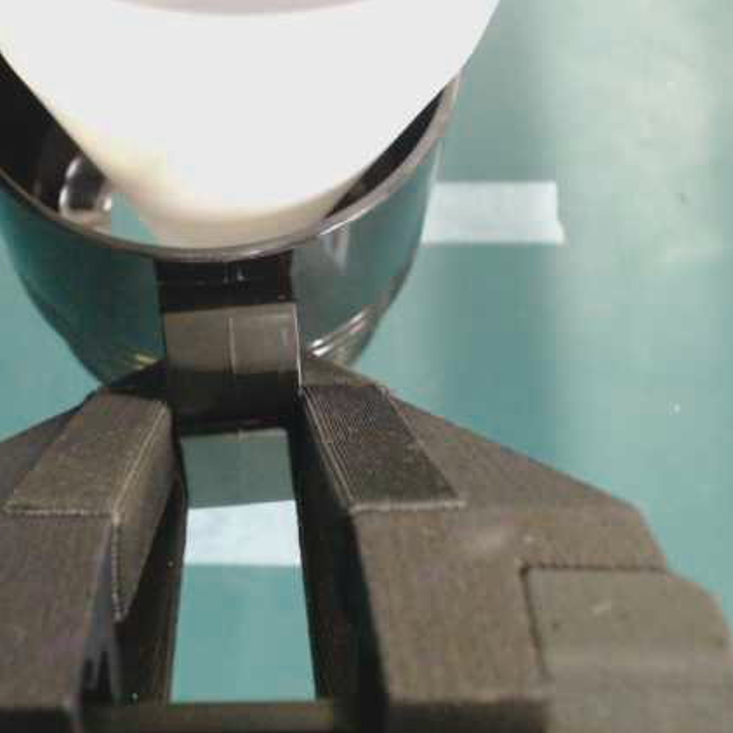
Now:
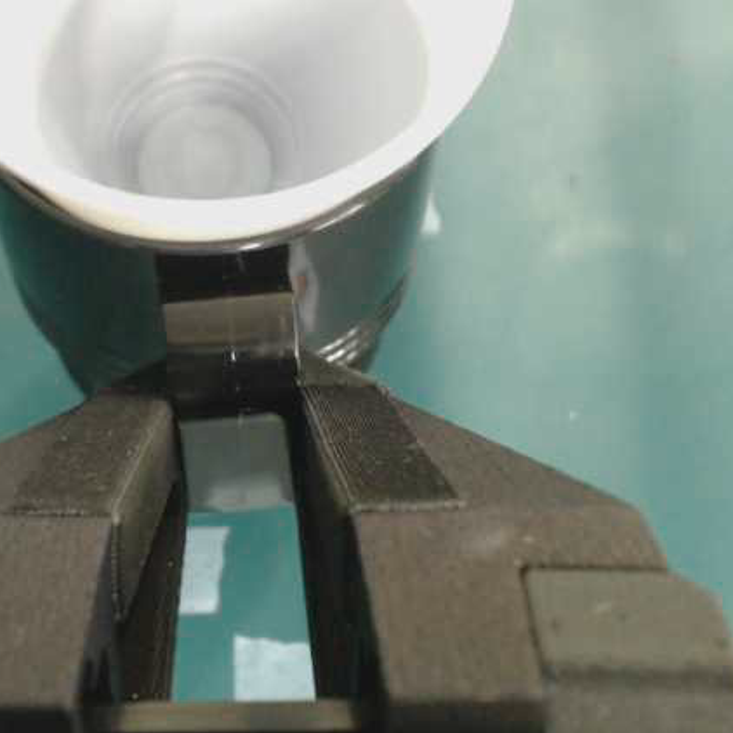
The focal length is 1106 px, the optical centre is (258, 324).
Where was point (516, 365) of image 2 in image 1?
[627, 364]
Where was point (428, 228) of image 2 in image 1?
[552, 239]
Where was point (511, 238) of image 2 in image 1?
[626, 250]
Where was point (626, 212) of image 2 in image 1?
[729, 229]
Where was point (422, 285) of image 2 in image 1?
[546, 290]
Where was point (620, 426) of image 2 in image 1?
[718, 421]
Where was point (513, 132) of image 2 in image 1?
[630, 153]
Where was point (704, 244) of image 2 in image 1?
out of view
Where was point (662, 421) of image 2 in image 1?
out of view
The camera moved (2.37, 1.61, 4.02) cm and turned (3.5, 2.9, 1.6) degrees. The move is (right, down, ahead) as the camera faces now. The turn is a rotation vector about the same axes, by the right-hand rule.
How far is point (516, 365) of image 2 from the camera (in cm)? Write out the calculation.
Match in image 1: (627, 364)
Lens distortion: small
With the camera's turn undone = (627, 364) rotated by (-3.5, -2.9, -1.6) degrees = (569, 421)
Parallax in y = 421 - 365 = 56 px
Pixels from centre = 421 - 324 = 97 px
Depth = (focal length * move down - pixels from centre * move ahead) / parallax = (1106 * 1.61 - 97 * 4.02) / 56 = (1780.66 - 389.94) / 56 = 1390.72 / 56 = 24.8 cm
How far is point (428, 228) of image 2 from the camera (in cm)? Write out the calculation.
Match in image 1: (552, 239)
Lens distortion: small
With the camera's turn undone = (552, 239) rotated by (-3.5, -2.9, -1.6) degrees = (491, 300)
Parallax in y = 300 - 228 = 72 px
Pixels from centre = 300 - 324 = -24 px
Depth = (focal length * move down - pixels from centre * move ahead) / parallax = (1106 * 1.61 - (-24) * 4.02) / 72 = (1780.66 - (-96.48)) / 72 = 1877.14 / 72 = 26.1 cm
